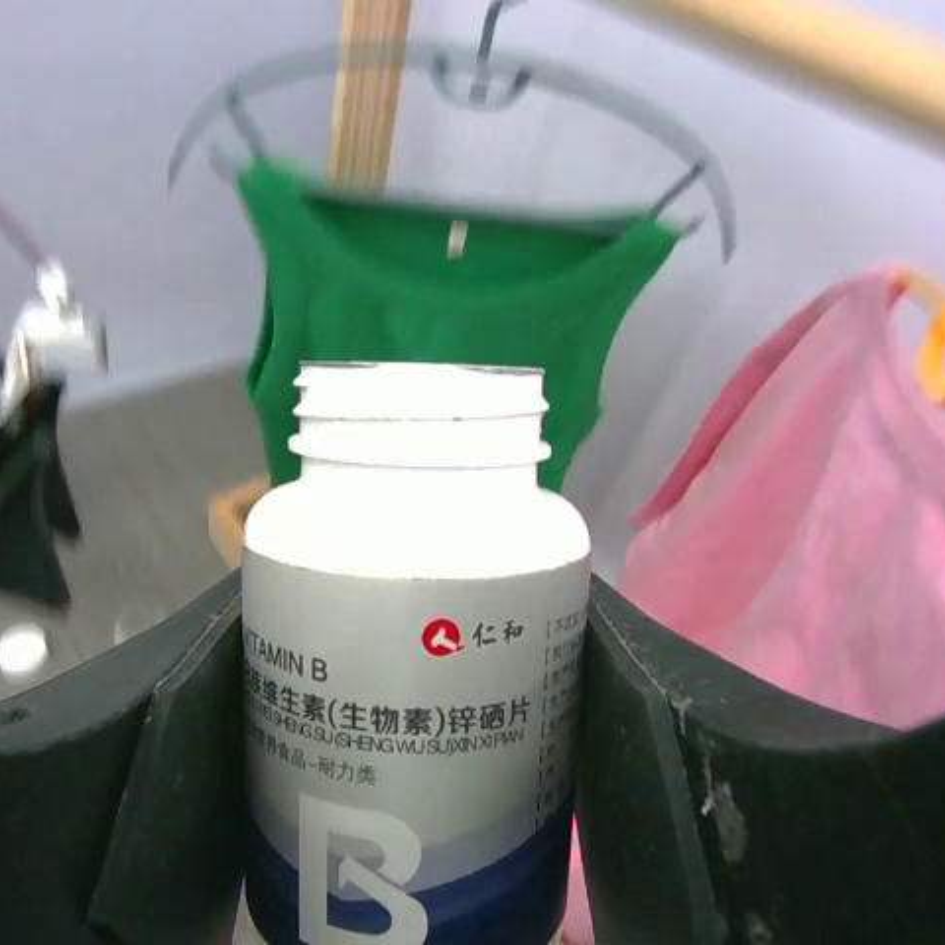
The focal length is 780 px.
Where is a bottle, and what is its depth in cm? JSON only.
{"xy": [418, 579], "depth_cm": 9.0}
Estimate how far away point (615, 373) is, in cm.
73.2
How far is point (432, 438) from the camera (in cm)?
9.5
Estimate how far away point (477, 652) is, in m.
0.092
